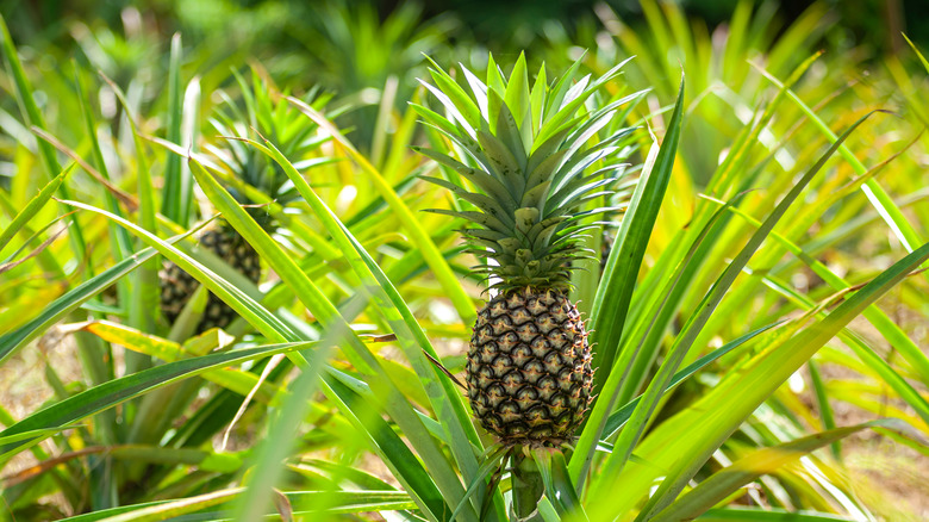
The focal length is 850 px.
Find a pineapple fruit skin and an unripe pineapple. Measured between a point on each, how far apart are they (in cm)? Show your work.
Pineapple fruit skin: at (530, 367), depth: about 72.6 cm
Unripe pineapple: at (528, 235), depth: about 74.6 cm
Offset in the image plane: about 11.4 cm
Depth offset = 74.6 - 72.6 = 2.0 cm
Straight-line distance = sqrt(offset in the image plane^2 + depth offset^2) = sqrt(11.4^2 + 2.0^2) = 11.6 cm
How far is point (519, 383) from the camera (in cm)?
72.9
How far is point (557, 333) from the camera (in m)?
0.733
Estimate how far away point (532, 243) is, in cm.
75.3
